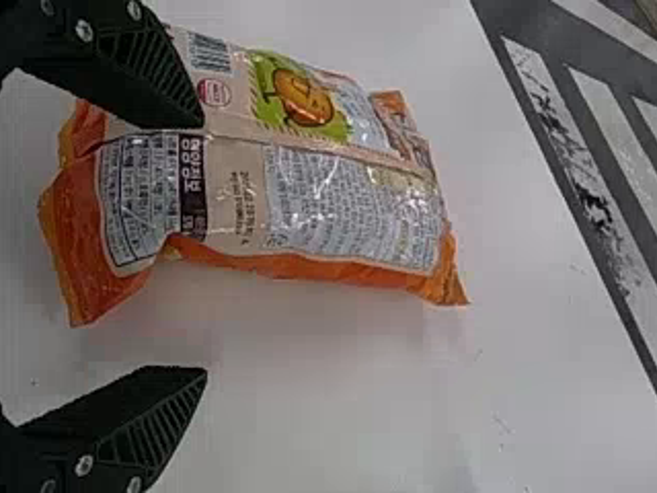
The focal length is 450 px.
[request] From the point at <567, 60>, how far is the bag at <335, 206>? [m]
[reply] Approximately 3.5 m
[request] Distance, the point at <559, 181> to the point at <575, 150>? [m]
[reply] Approximately 0.4 m
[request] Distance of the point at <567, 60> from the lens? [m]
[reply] Approximately 3.0 m
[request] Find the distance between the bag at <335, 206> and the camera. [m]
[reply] Approximately 0.2 m
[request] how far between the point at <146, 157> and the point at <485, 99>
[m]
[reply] Approximately 0.4 m
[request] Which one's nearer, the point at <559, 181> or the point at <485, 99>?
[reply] The point at <485, 99>
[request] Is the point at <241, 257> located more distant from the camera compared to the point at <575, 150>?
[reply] No
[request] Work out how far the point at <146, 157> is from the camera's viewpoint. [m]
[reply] Approximately 0.2 m
